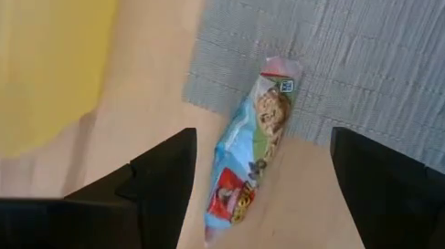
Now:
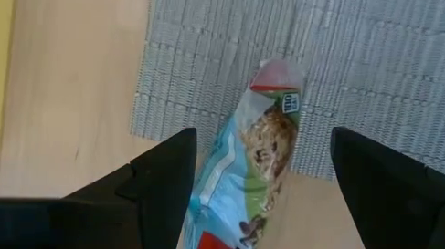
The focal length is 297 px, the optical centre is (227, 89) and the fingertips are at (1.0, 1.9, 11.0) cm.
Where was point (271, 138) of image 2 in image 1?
[272, 107]
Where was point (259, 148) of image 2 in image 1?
[263, 112]
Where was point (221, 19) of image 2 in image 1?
[248, 27]
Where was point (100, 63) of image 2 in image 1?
[165, 51]
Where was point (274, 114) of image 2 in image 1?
[275, 92]
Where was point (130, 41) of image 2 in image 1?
[186, 38]
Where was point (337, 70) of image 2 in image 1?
[325, 68]
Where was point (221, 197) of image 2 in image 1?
[238, 145]
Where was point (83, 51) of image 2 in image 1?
[155, 42]
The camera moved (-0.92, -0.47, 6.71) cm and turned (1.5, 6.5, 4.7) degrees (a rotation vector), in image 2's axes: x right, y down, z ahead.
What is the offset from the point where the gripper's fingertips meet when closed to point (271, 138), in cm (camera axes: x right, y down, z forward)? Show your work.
In image 1: (272, 107)
Lens distortion: small
Corrected for the turn = (272, 107) rotated by (-1.5, -6.5, -4.7) degrees = (240, 112)
Shift in x = 240 - 271 = -31 px
Pixels from centre = 240 - 227 = 13 px
Depth = (focal length × move right - pixels from centre × move ahead) / shift = (297 × (-0.92) - 13 × 6.71) / (-31) = (-273.24 - 87.23) / (-31) = -360.47 / (-31) = 11.6 cm
Right of the camera = (x - centre x) × depth / focal length = (271 - 227) × 11.6 / 297 = 1.7 cm
Down from the camera = (y - centre y) × depth / focal length = (138 - 89) × 11.6 / 297 = 1.9 cm
Offset = (right, down, depth) - fingertips = (1.7, 1.9, 11.6) - (1.0, 1.9, 11.0) = (0.7, 0.0, 0.6) cm
Is that point where the fingertips would close? maybe
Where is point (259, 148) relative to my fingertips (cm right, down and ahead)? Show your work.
In image 1: (263, 112)
Lens distortion: small
Corrected for the turn = (263, 112) rotated by (-1.5, -6.5, -4.7) degrees = (231, 118)
Shift in y = 118 - 148 = -30 px
Pixels from centre = 118 - 89 = 29 px
Depth = (focal length × move down - pixels from centre × move ahead) / shift = (297 × (-0.47) - 29 × 6.71) / (-30) = (-139.59 - 194.59) / (-30) = -334.18 / (-30) = 11.1 cm
Right of the camera = (x - centre x) × depth / focal length = (259 - 227) × 11.1 / 297 = 1.2 cm
Down from the camera = (y - centre y) × depth / focal length = (148 - 89) × 11.1 / 297 = 2.2 cm
Offset = (right, down, depth) - fingertips = (1.2, 2.2, 11.1) - (1.0, 1.9, 11.0) = (0.2, 0.3, 0.1) cm
Is that point where the fingertips would close? yes
